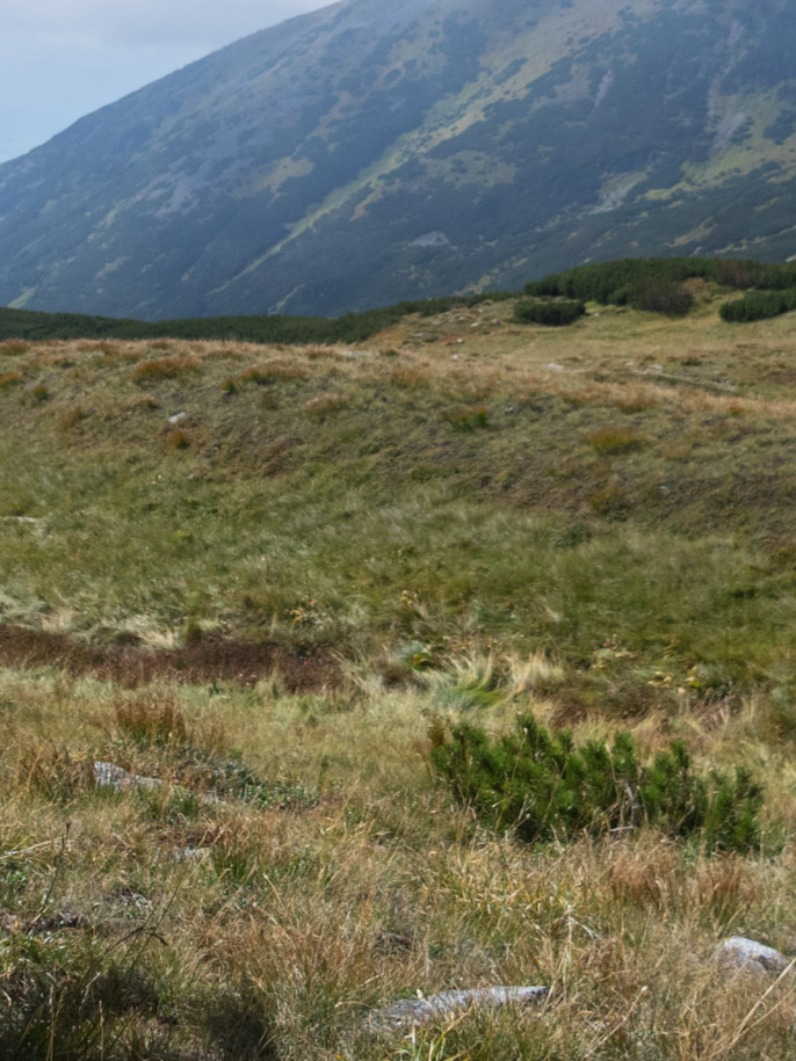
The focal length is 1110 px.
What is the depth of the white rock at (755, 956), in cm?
423.0
